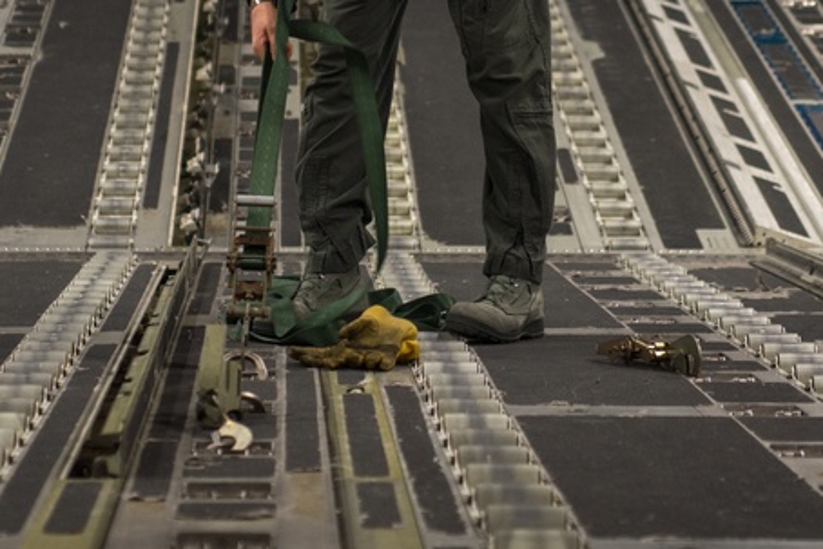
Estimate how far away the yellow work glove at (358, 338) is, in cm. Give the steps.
Endpoints: (290, 349), (419, 349)
Real span ≈ 23.8 cm
Apparent span = 419 - 290 = 129 px
Focal length ≈ 2050 px
Distance = focal length · real span / apparent span = 2050 · 23.8 / 129 = 378.2 cm
